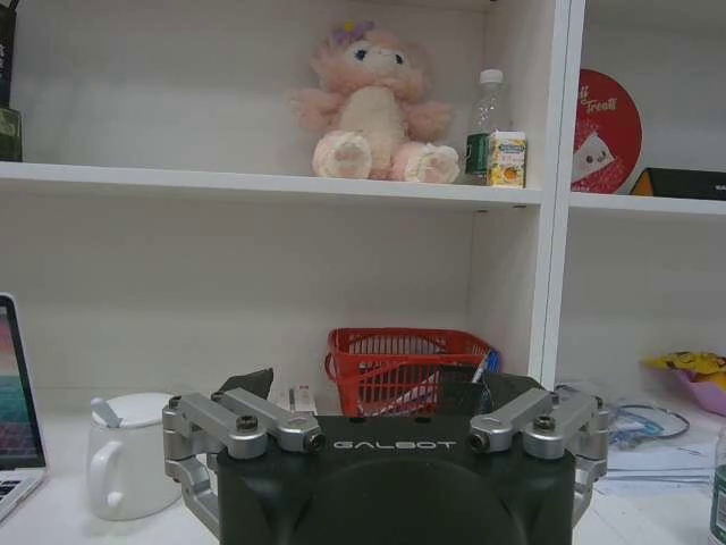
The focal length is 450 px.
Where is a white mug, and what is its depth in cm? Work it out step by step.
Pixel: (129, 487)
Edges: (123, 396), (136, 517)
Size in pixels = √((136 - 123)² + (517 - 396)²) = 122 px
Actual size ≈ 11.8 cm
Distance from the camera = focal length × actual size / size in pixels = 450 × 11.8 / 122 = 43.5 cm
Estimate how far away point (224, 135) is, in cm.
73.3
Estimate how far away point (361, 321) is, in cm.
78.8
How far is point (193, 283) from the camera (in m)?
0.752
